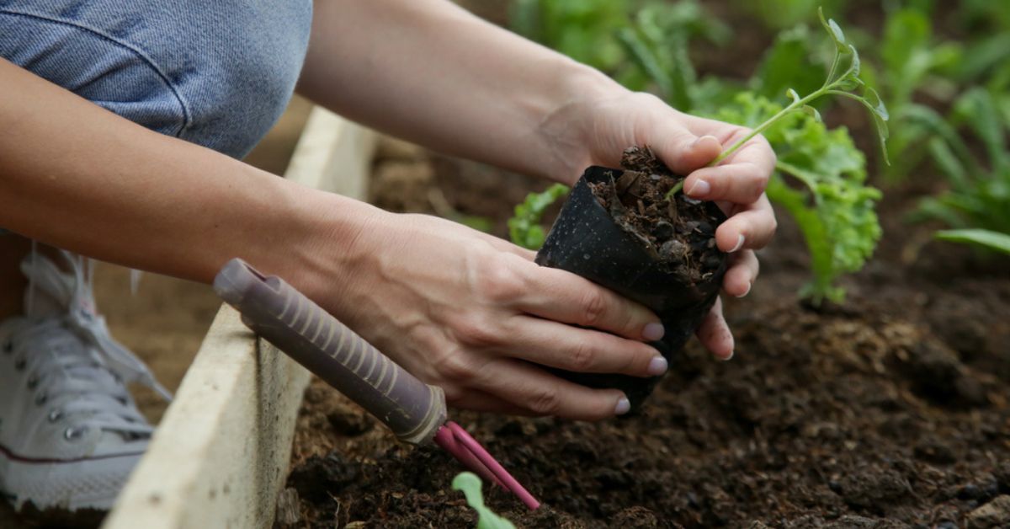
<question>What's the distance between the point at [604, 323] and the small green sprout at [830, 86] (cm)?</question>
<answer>~15.4 cm.</answer>
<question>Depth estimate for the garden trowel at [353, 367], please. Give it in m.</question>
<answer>~0.697 m.</answer>
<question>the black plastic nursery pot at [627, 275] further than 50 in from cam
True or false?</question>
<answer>False.</answer>
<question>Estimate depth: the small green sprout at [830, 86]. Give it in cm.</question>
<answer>~72.6 cm.</answer>
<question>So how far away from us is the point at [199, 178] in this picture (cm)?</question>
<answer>~69.6 cm.</answer>
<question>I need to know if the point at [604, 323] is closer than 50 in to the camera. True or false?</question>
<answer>True.</answer>
